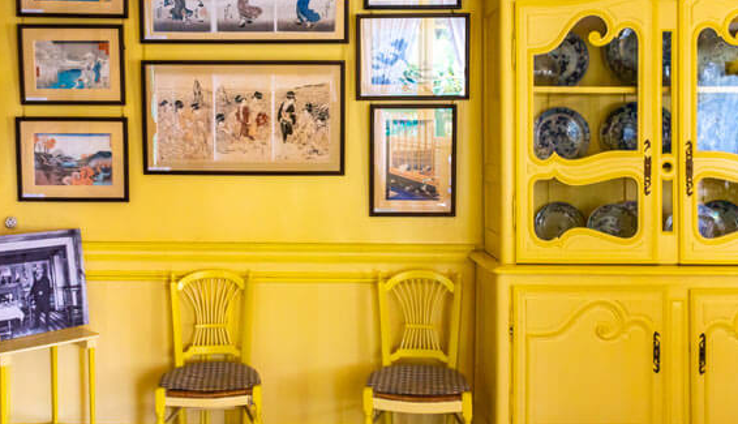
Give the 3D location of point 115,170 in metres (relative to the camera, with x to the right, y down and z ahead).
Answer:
(-1.24, -0.20, 3.82)

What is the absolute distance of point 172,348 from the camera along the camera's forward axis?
3925mm

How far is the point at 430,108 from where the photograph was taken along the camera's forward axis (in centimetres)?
384

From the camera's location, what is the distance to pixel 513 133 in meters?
3.50

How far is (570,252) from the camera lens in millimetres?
3528

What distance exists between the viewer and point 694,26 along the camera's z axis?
347 centimetres

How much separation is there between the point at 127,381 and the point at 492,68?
92.3 inches

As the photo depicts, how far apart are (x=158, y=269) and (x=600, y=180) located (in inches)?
83.6

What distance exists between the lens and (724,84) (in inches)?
139

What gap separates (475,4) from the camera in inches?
151

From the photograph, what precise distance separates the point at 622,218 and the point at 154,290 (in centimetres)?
223

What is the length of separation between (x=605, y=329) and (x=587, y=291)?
185 millimetres

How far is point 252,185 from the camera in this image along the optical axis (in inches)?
153

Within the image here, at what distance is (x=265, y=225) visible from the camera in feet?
12.8

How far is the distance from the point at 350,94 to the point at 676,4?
1497 mm

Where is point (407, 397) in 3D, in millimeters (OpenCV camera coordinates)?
(162, 790, 3435)

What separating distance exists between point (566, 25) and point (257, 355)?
213cm

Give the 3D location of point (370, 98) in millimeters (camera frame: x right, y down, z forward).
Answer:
(9, -550, 3836)
